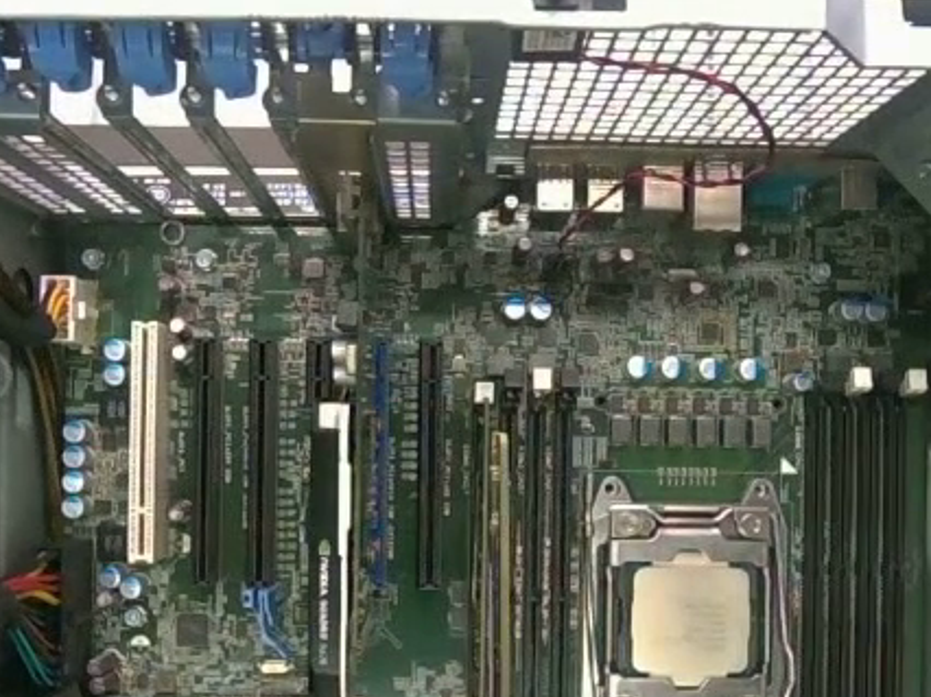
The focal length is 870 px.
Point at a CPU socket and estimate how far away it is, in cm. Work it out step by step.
Position in the image: (685, 632)
Edges: (584, 615), (787, 615)
Size in the image = 787 - 584 = 203 px
True size ≈ 7.6 cm
Distance = focal length * true size / size in the image = 870 * 7.6 / 203 = 32.6 cm
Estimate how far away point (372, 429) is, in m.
0.29
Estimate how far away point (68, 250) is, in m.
0.32
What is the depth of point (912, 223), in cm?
32.6
